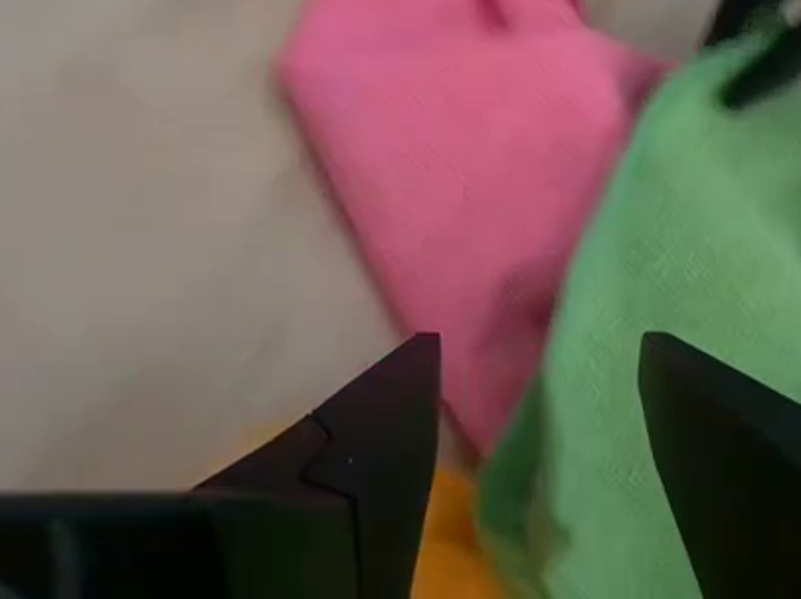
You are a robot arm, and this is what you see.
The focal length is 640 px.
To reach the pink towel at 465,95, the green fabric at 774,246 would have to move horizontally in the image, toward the left.
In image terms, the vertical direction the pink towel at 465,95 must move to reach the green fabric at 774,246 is down.
